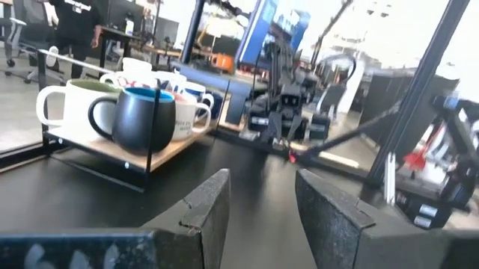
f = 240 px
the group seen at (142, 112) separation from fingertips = 31.4 cm
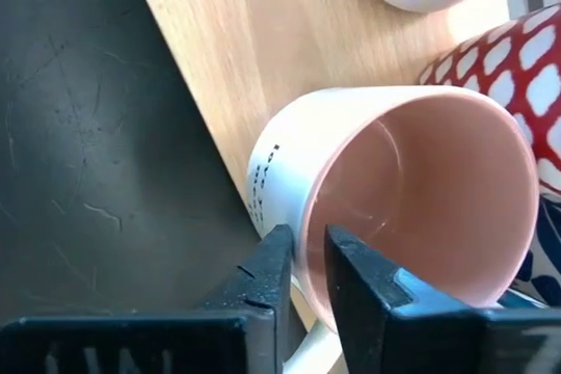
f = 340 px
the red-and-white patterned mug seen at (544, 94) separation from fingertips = 9.4 cm
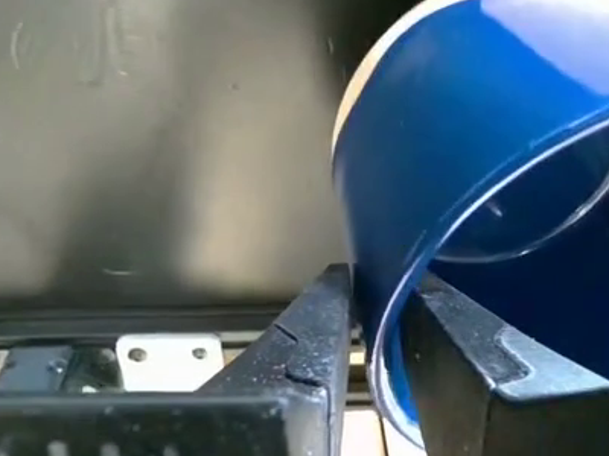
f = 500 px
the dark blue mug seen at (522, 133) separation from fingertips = 4.8 cm
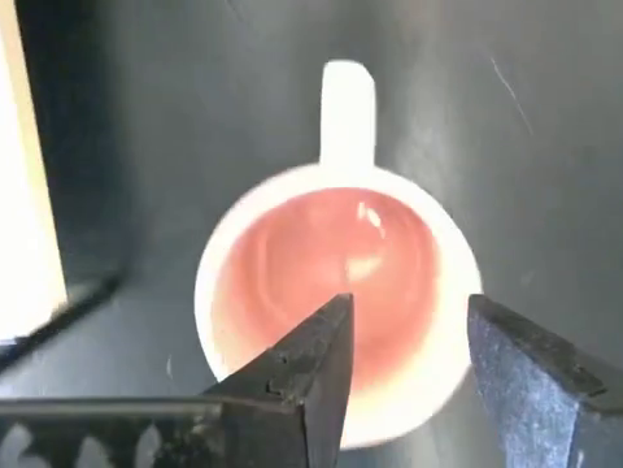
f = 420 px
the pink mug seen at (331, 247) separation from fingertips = 11.7 cm
